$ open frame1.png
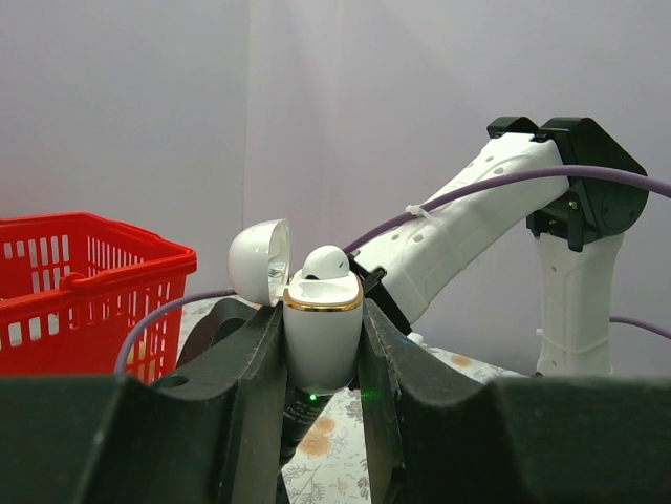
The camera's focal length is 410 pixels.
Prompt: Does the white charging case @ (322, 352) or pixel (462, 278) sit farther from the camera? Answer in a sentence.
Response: Checking the white charging case @ (322, 352) against pixel (462, 278), the farther from the camera turns out to be pixel (462, 278).

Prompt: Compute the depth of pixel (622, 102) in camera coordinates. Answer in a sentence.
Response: Measured from the camera, pixel (622, 102) is 634 mm away.

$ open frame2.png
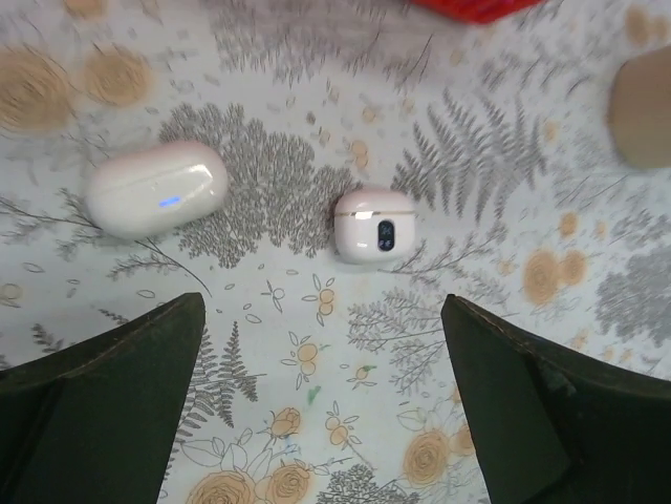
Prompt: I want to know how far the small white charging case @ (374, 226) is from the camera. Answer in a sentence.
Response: The z-distance from the camera to the small white charging case @ (374, 226) is 244 mm.

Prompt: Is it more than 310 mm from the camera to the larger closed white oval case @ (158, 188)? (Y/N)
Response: N

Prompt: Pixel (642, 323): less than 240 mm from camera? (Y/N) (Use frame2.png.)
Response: N

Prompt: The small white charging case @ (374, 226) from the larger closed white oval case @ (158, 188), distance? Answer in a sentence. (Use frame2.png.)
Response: Taking depth into account, the small white charging case @ (374, 226) and the larger closed white oval case @ (158, 188) are 120 mm apart.

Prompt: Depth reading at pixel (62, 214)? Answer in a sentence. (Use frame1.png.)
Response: From the look of it, pixel (62, 214) is 641 mm from the camera.

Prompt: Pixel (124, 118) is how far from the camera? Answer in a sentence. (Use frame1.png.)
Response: The camera sees pixel (124, 118) at a depth of 743 mm.

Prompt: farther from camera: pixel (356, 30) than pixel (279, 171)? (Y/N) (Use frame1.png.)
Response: N

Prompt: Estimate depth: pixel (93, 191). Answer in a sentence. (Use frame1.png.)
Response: Looking through the camera, pixel (93, 191) is about 726 mm away.

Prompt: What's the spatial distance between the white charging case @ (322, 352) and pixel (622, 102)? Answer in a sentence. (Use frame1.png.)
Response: The actual distance between the white charging case @ (322, 352) and pixel (622, 102) is close to 747 mm.

